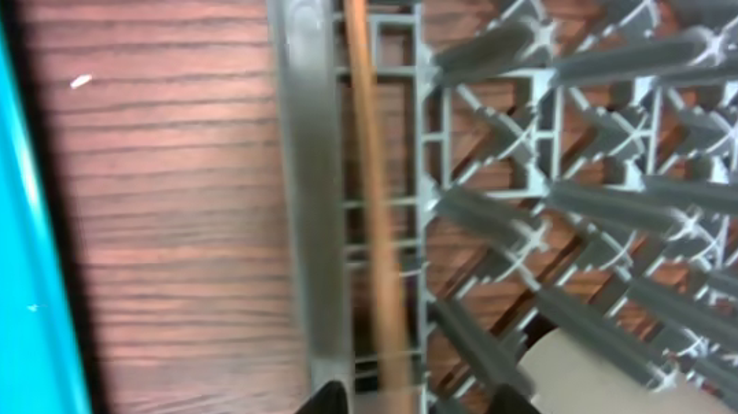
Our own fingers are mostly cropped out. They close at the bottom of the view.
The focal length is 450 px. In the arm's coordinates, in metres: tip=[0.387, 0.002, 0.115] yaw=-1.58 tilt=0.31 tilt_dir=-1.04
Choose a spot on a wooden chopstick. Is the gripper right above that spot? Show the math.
Wooden chopstick: at (373, 261)
Spot straight below the gripper: (351, 259)
Error right in the image ≈ 0.010 m
Error up in the image ≈ -0.001 m
Image right, in the arm's axes = (cos(yaw), sin(yaw)) = (cos(-1.58), sin(-1.58)) = (-0.009, -1.000)
Image up, in the arm's axes = (-sin(yaw), cos(yaw)) = (1.000, -0.009)
Move = error right × image right + error up × image up = 0.010 × (-0.009, -1.000) + (-0.001) × (1.000, -0.009) = (-0.001, -0.010) m
Target = tip + move = (0.387, 0.002) + (-0.001, -0.010) = (0.386, -0.008) m
Length of the move = √((-0.001)² + (-0.010)²) = 0.010 m
Lined up (within 0.02 m)? 0.010 < 0.02, so yes
